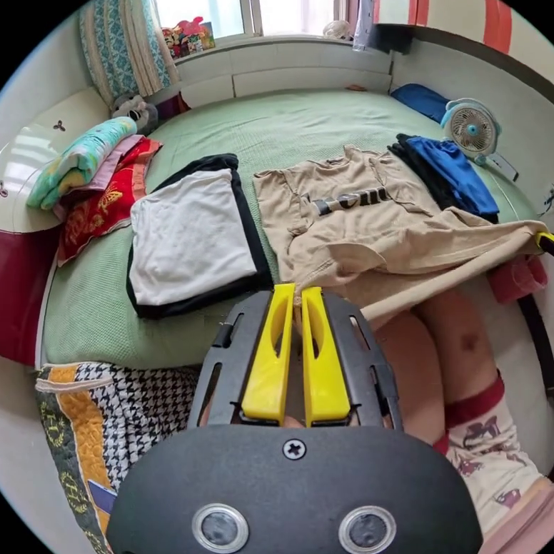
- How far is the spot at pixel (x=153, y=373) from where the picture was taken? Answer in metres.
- Its depth is about 0.438 m.
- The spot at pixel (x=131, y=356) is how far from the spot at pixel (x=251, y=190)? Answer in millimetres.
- My estimate is 509 mm.
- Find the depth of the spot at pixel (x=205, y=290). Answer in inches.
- Approximately 14.6 in.
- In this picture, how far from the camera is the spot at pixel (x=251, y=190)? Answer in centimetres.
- 52.3 cm from the camera.
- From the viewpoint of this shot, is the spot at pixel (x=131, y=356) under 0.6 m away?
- yes
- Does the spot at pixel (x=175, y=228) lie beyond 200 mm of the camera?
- yes
